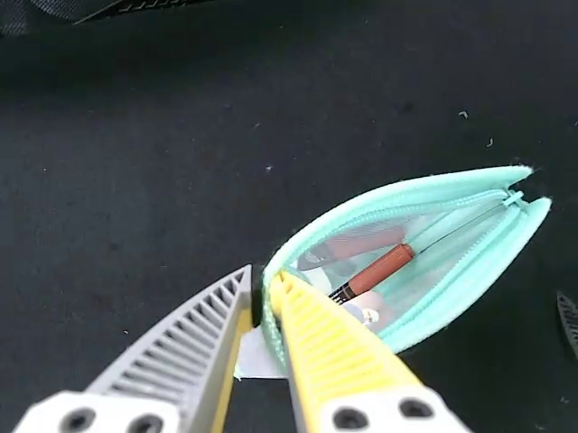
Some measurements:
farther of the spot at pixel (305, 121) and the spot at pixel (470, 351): The spot at pixel (305, 121).
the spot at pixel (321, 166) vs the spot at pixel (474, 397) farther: The spot at pixel (321, 166).
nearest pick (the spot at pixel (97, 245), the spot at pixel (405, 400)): The spot at pixel (405, 400).
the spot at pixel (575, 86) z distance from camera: 37.8 centimeters.
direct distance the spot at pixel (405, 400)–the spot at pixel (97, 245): 38.0 centimeters.
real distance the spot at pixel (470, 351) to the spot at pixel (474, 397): 3.4 centimeters.
